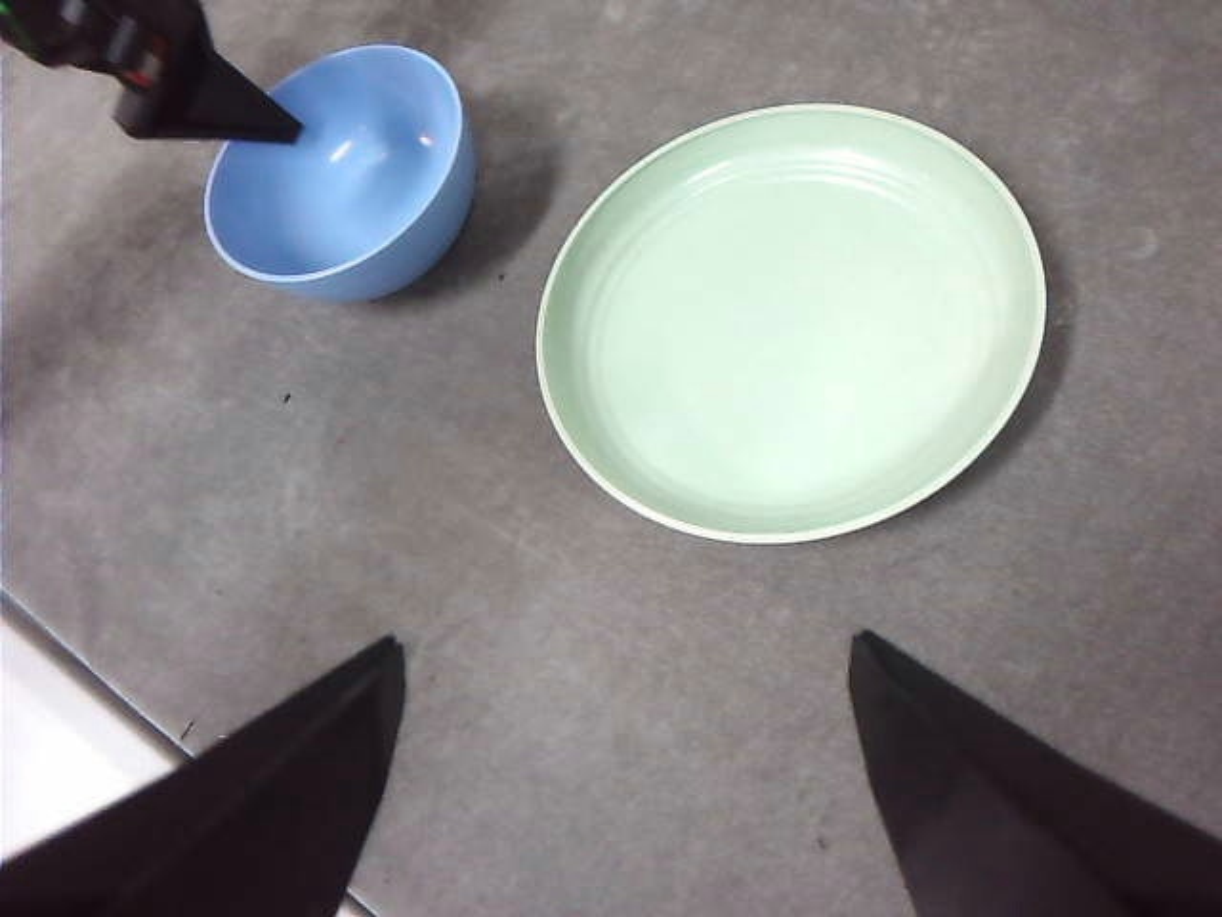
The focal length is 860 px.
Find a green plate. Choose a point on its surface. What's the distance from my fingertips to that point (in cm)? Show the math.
Where the fingertips would meet: pixel (633, 662), depth ≈ 12.3 cm
Green plate: pixel (793, 316), depth ≈ 36.5 cm
Ahead = object depth − fingertip depth = 36.5 − 12.3 = 24.2 cm
Right of the fingertips ≈ 7.0 cm
Down from the fingertips ≈ -8.9 cm
Total distance = √(ahead² + right² + down²) = √(24.2² + 7.0² + (-8.9)²) = 26.7 cm
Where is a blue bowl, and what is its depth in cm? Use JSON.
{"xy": [346, 172], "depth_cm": 45.5}
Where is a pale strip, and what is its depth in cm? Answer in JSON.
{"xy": [67, 734], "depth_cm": 38.4}
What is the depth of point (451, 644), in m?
0.353
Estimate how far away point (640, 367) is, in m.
0.373
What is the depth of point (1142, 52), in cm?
37.5
